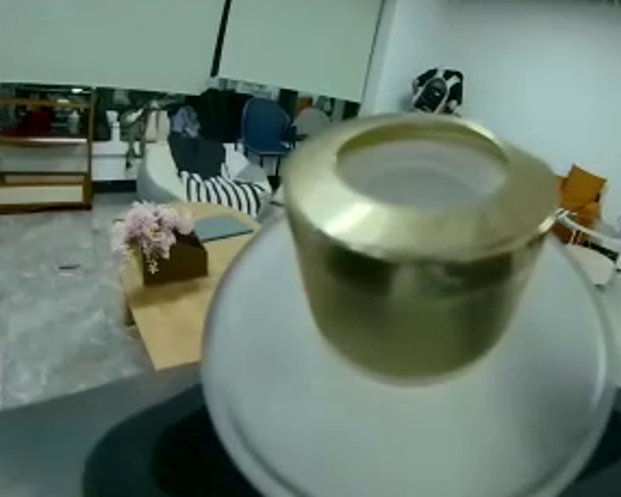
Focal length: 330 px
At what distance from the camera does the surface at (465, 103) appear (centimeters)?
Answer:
around 323.5 centimeters
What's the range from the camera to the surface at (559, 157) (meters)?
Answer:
around 2.563 meters
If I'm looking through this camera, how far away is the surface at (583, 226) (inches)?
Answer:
around 83.4 inches
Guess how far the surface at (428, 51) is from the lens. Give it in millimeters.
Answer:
around 3199 millimeters
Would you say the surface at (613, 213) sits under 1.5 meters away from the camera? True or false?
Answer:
false
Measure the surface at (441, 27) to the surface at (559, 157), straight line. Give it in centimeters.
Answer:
around 210.9 centimeters
